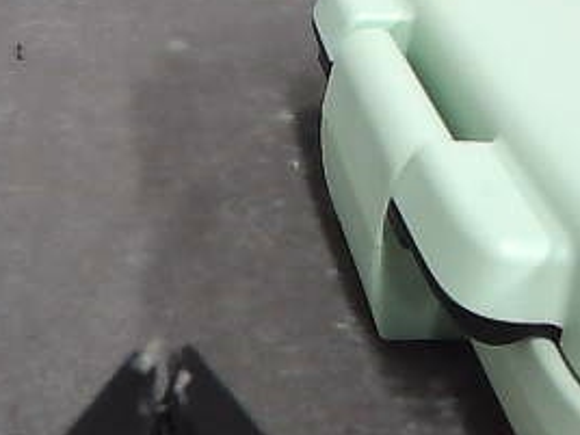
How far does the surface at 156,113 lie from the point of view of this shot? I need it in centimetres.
41.2 centimetres.
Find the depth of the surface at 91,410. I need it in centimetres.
10.3 centimetres.
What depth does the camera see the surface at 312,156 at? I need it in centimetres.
39.8 centimetres.
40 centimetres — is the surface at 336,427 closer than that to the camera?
Yes.
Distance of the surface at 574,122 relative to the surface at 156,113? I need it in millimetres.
197 millimetres.
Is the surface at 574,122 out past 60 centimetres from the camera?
No.
